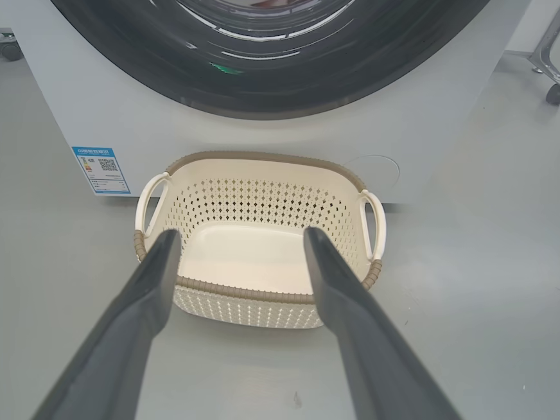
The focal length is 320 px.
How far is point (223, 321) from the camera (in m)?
0.438
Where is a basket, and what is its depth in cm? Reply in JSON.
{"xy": [241, 202], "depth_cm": 51.6}
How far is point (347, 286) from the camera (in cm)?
7.8
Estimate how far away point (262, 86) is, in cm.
35.3
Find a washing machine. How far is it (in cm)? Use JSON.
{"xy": [318, 58], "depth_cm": 33.6}
